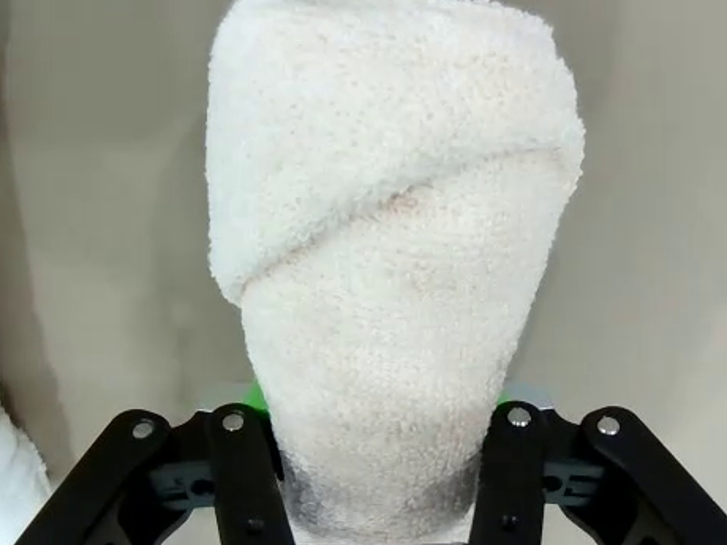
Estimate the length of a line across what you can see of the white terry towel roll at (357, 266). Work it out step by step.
Physical span ≈ 6.0 cm
Edge pixels: (211, 258), (539, 276)
Span in pixels = √((539 − 211)² + (276 − 258)²) = 328 px
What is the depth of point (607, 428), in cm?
10.3
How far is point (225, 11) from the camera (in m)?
0.154
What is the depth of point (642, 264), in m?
0.168
